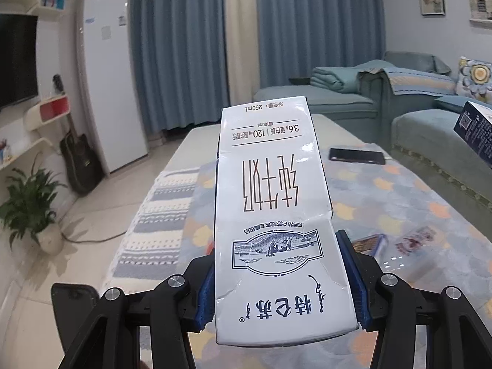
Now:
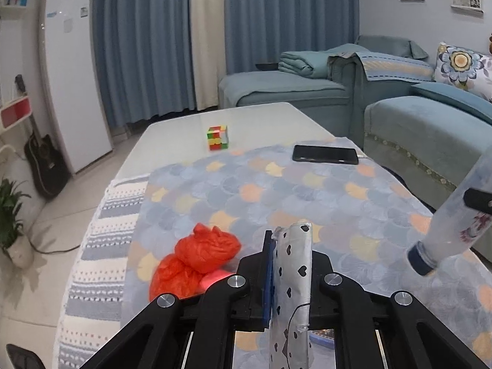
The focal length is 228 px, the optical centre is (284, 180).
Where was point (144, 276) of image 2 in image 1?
[200, 243]
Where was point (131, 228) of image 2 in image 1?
[185, 208]
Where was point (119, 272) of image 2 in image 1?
[173, 241]
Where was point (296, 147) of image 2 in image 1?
[331, 149]
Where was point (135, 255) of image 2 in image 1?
[190, 228]
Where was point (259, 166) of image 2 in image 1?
hidden
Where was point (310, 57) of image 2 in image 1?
[341, 73]
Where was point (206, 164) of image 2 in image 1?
hidden
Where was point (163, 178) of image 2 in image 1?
[213, 171]
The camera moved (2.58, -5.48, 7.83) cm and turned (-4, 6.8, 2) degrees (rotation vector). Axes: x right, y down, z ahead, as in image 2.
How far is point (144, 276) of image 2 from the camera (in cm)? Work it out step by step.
Same point in image 1: (200, 243)
Lens distortion: too large to triangulate
Estimated depth ~ 27.5 cm
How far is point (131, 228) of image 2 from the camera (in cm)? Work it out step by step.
Same point in image 1: (185, 208)
Lens distortion: too large to triangulate
Estimated depth ~ 36.1 cm
